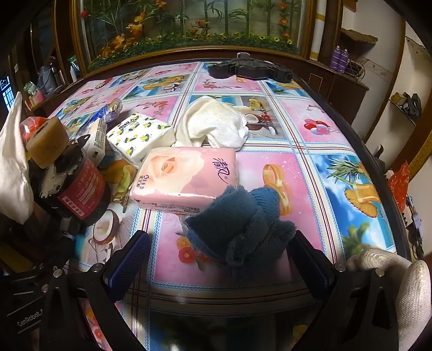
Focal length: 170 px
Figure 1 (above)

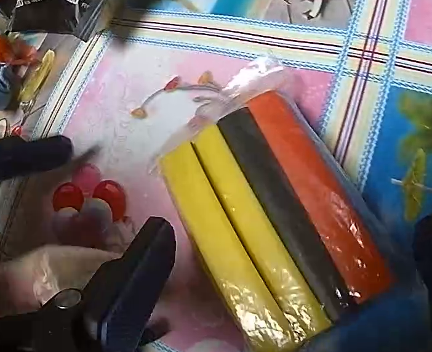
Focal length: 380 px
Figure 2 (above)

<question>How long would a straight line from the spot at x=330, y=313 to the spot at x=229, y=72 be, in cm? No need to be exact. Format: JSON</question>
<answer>{"estimate_cm": 12}</answer>
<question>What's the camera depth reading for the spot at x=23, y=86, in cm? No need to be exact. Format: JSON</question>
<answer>{"estimate_cm": 24}</answer>
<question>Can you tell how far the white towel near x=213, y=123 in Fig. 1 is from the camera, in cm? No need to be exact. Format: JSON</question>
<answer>{"estimate_cm": 18}</answer>
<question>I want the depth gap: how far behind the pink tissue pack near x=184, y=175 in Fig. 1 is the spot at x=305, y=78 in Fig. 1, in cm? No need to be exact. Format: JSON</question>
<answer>{"estimate_cm": 87}</answer>
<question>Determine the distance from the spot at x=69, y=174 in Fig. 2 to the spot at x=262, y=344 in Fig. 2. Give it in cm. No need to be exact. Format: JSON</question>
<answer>{"estimate_cm": 13}</answer>
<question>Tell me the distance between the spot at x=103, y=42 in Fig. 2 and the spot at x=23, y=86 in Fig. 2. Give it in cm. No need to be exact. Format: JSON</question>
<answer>{"estimate_cm": 7}</answer>
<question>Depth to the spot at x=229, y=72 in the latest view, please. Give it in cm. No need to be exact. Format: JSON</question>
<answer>{"estimate_cm": 18}</answer>
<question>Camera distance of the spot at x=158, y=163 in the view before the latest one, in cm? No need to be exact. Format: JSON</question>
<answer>{"estimate_cm": 14}</answer>
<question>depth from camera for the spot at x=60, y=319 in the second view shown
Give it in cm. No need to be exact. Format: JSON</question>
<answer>{"estimate_cm": 8}</answer>
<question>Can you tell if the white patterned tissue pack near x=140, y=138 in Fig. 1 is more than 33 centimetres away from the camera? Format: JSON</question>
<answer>{"estimate": false}</answer>
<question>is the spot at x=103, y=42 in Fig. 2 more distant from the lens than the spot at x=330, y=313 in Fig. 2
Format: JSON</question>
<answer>{"estimate": true}</answer>
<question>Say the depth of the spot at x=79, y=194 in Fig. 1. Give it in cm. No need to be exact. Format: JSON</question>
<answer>{"estimate_cm": 11}</answer>
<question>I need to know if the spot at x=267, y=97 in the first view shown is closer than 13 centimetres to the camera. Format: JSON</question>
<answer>{"estimate": false}</answer>
